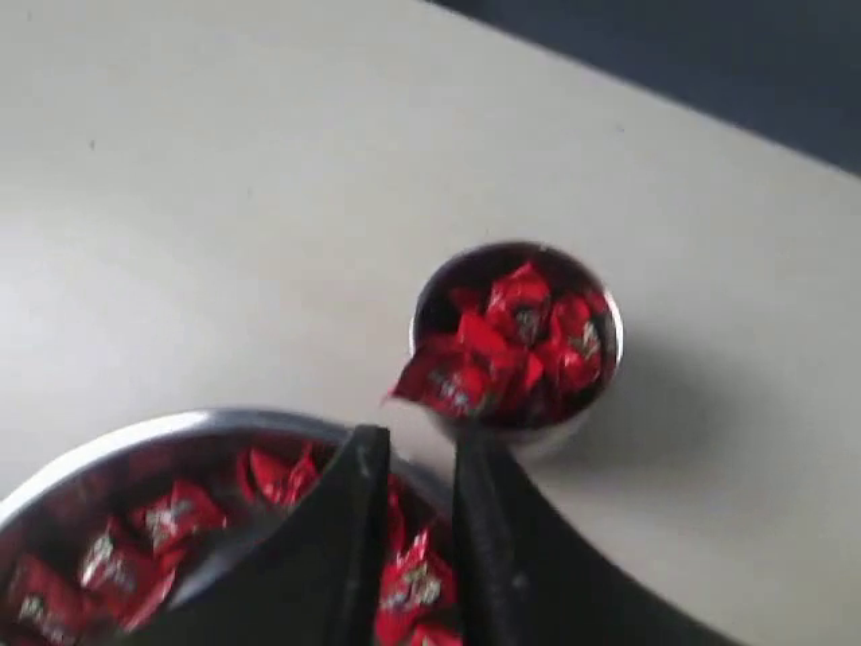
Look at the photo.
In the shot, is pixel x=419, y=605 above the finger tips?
No.
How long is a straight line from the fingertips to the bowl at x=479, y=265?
4.2 inches.
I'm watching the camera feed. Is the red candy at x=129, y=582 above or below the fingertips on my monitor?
Below.
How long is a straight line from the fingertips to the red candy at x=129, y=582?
7.2 inches.
